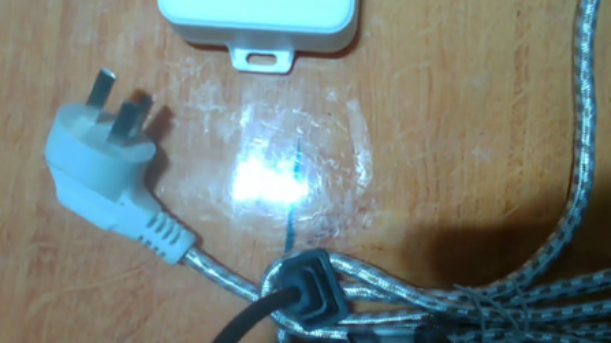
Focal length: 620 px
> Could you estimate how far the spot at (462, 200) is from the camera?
241 mm.
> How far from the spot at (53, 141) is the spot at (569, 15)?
197 mm.
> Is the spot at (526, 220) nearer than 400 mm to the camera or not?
Yes.
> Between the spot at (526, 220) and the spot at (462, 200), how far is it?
25 mm.
